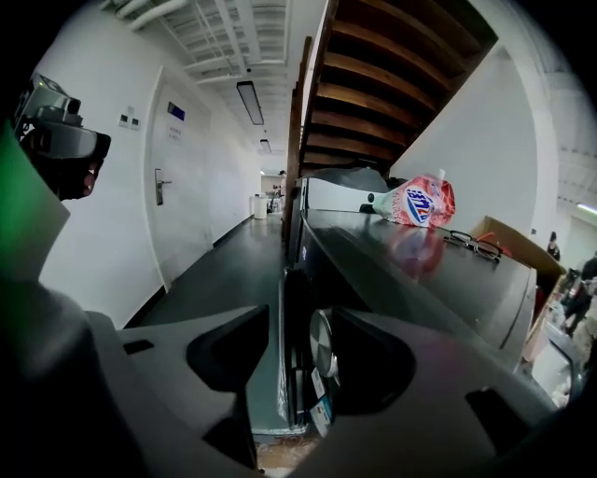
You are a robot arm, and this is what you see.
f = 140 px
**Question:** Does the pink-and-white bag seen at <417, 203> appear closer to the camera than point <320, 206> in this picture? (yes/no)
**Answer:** Yes

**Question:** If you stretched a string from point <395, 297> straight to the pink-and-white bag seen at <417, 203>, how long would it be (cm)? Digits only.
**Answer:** 42.6

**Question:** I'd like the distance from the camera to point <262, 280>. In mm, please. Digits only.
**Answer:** 1445

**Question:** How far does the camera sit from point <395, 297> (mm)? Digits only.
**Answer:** 90

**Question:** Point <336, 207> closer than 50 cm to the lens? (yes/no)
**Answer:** No

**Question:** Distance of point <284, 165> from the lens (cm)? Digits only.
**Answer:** 451.2

